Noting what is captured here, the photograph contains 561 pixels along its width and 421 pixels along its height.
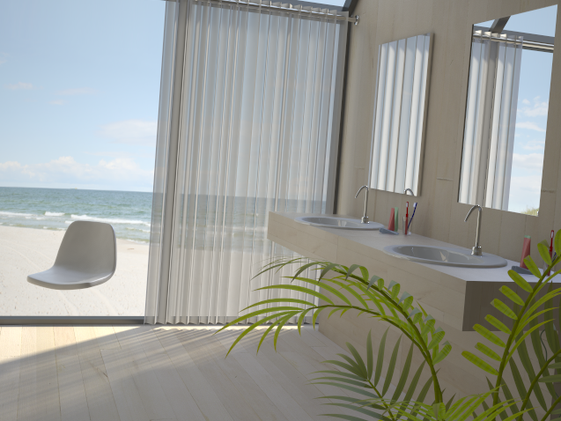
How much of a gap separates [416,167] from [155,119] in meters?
11.3

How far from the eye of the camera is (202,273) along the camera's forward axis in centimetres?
500

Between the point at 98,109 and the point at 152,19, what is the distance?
198 cm

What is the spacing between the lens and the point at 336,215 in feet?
16.5

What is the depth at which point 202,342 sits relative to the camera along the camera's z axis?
4659 mm

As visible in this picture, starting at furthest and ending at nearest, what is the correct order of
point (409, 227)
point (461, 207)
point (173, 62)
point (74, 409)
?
1. point (173, 62)
2. point (409, 227)
3. point (461, 207)
4. point (74, 409)

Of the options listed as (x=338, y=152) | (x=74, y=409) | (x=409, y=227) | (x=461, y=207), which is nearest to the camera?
(x=74, y=409)

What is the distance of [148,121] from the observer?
14.9 meters

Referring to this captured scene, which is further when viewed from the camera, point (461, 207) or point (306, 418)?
point (461, 207)

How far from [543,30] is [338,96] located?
80.7 inches

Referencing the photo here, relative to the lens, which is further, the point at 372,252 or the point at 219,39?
the point at 219,39

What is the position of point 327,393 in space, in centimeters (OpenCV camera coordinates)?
(23, 90, 385)

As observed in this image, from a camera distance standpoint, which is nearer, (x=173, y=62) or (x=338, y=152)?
(x=173, y=62)

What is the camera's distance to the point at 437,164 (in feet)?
13.1

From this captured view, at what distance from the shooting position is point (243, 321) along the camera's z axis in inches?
199

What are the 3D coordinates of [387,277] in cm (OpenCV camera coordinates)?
(45, 28, 326)

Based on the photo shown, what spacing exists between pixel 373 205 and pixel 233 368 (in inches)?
51.5

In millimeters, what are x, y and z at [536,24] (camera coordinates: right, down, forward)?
(1078, -784, 3223)

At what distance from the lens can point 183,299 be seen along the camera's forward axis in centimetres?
497

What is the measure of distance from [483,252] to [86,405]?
6.09 ft

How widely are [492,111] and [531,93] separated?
0.96ft

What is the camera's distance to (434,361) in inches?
54.8

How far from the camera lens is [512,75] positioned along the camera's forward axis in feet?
11.1
